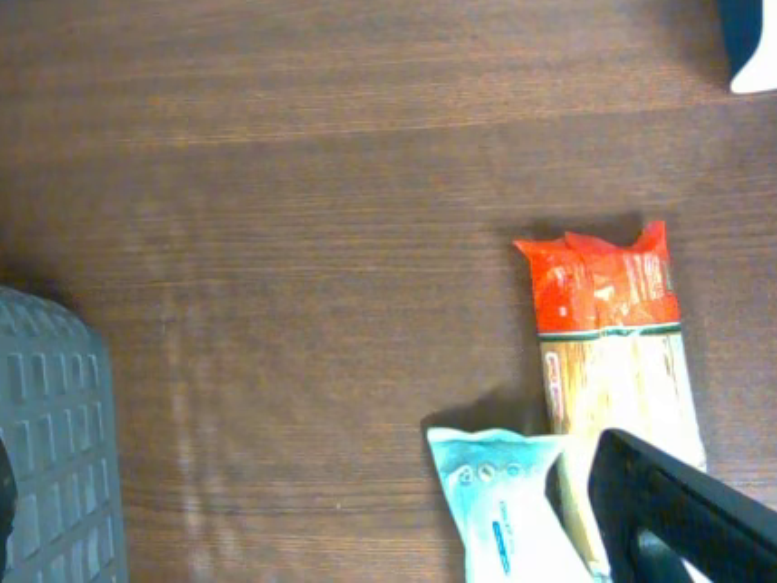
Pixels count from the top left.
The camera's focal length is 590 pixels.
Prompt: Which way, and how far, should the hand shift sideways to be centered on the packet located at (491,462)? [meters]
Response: right by 0.12

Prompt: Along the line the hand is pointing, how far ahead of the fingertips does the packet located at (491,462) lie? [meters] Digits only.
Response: 0.20

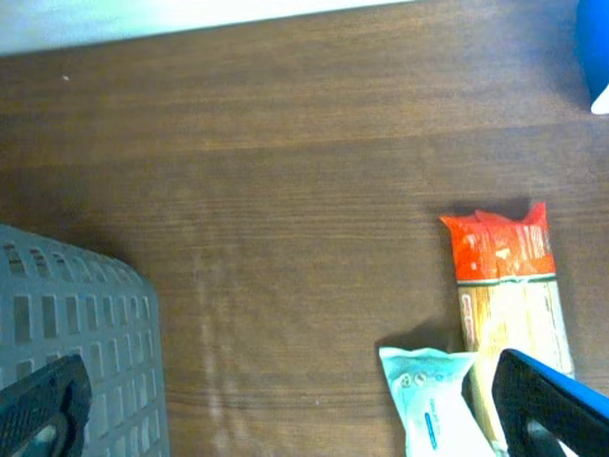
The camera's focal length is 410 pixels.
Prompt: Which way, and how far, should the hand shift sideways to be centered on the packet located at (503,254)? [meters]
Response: right by 0.18

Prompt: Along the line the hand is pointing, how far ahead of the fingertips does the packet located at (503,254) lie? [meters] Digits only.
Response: 0.24

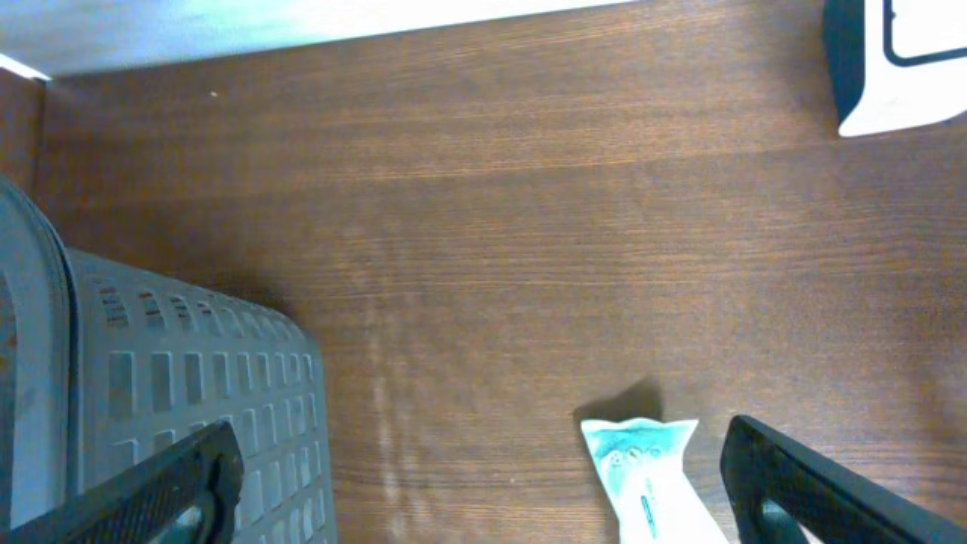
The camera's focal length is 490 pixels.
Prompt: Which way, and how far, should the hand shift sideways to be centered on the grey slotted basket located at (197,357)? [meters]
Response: left by 0.16

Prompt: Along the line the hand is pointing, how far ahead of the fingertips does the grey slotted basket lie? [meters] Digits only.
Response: 0.15

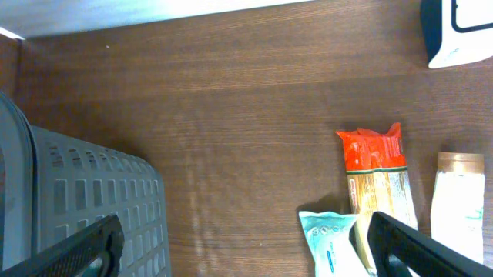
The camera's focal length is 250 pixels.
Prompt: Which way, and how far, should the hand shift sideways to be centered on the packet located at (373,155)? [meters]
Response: right by 0.18

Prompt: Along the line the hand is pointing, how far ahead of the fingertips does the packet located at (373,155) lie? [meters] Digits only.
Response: 0.23

